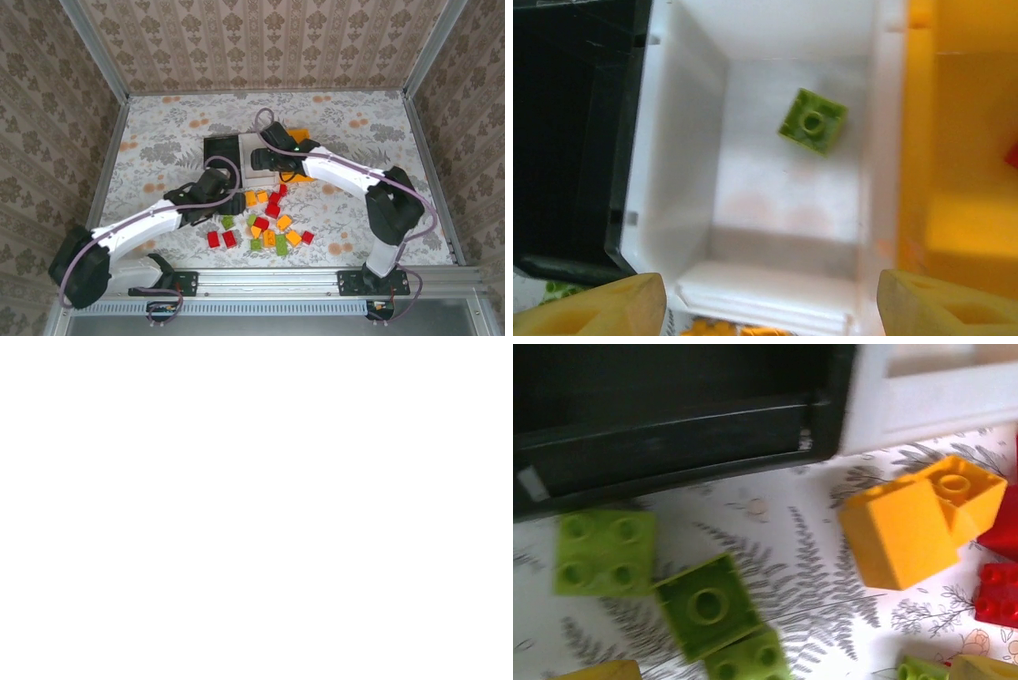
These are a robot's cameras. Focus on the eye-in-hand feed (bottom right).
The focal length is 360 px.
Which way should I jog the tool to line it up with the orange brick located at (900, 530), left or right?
right
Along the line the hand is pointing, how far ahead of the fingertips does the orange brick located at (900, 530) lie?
about 6.3 cm
